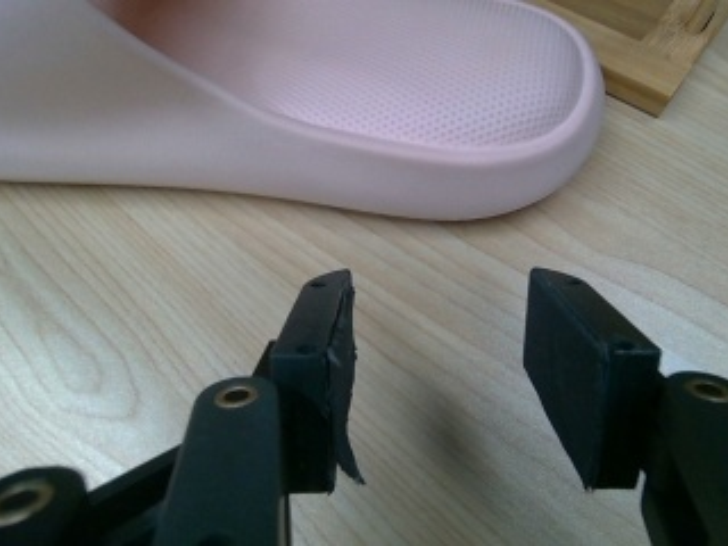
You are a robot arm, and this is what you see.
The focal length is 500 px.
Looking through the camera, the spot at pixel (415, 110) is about 14.1 centimetres away.
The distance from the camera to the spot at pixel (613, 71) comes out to 16.9 centimetres.
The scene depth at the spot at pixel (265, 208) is 16.6 centimetres.
